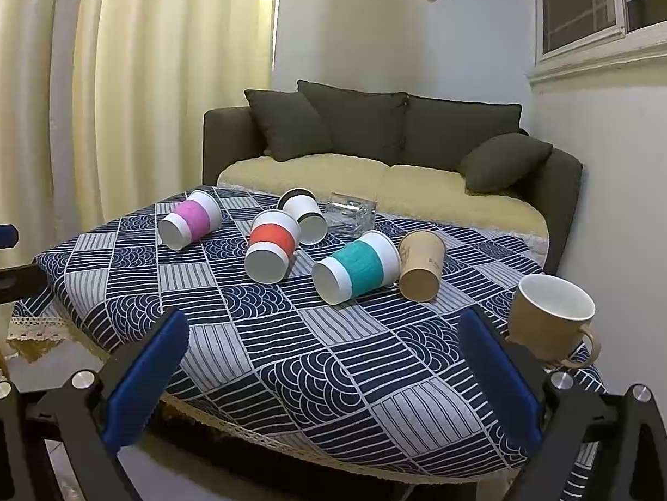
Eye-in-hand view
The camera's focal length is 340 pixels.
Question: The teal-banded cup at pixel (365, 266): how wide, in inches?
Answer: About 2.4 in.

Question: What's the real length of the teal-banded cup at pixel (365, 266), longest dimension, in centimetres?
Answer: It comes to about 10.9 cm.

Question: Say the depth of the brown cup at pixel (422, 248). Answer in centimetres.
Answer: Approximately 41.6 cm.

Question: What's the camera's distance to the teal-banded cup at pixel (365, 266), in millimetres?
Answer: I'd estimate 379 mm.

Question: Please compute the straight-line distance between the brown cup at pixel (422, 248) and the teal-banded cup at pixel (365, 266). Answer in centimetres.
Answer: That's roughly 8.9 cm.

